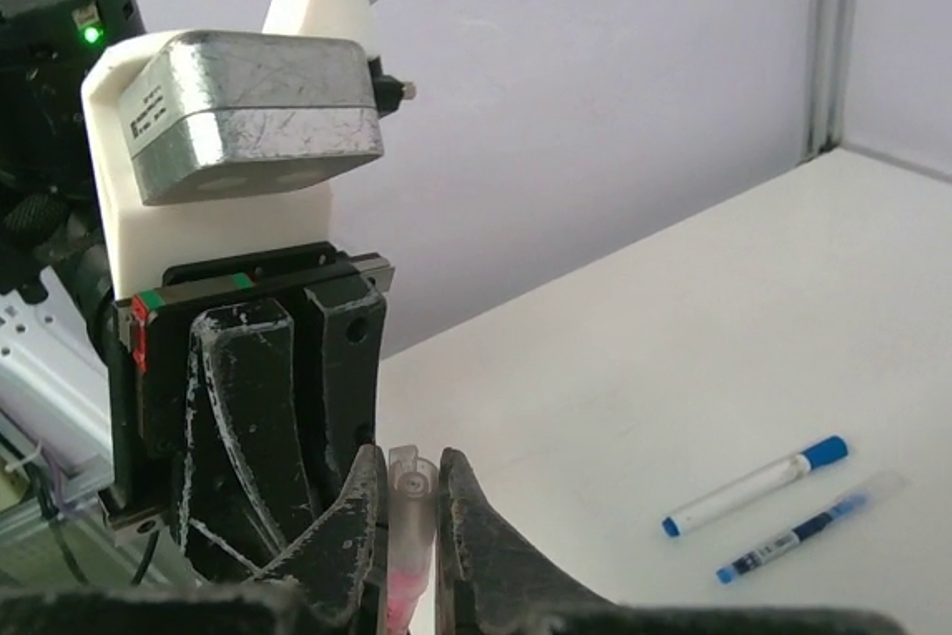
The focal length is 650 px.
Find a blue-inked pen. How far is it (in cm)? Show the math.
Location: (883, 484)
Opposite edges: (718, 578), (899, 476)
Size in pixels = sqrt((899 - 718)^2 + (578 - 476)^2) = 208 px
Actual size ≈ 14.4 cm
Depth = focal length * actual size / size in pixels = 650 * 14.4 / 208 = 45.0 cm
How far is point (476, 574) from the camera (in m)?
0.081
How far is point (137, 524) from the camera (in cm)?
19.5
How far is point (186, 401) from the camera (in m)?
0.156
